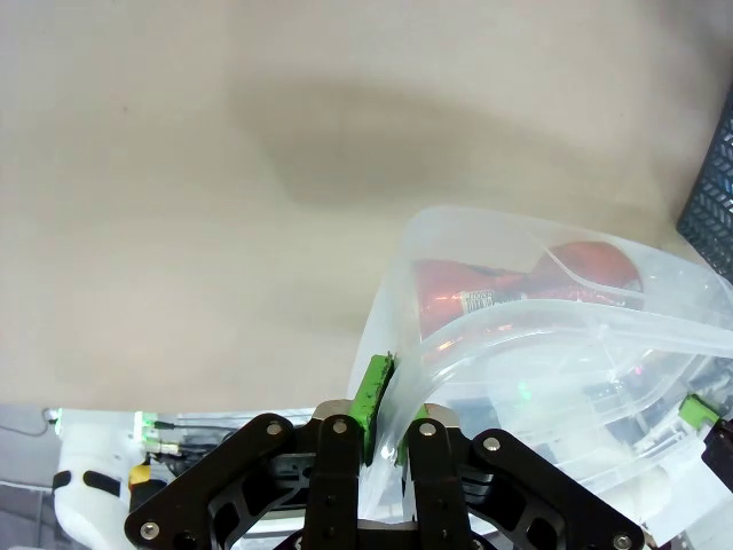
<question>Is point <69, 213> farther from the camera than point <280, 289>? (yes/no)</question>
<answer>No.</answer>
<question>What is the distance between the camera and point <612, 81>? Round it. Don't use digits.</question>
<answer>Twenty-eight centimetres.</answer>
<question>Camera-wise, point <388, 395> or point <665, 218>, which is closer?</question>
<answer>Point <388, 395>.</answer>
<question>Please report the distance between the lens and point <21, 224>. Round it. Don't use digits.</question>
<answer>Twenty-five centimetres.</answer>
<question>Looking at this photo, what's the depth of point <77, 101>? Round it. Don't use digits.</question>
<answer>Twenty-one centimetres.</answer>
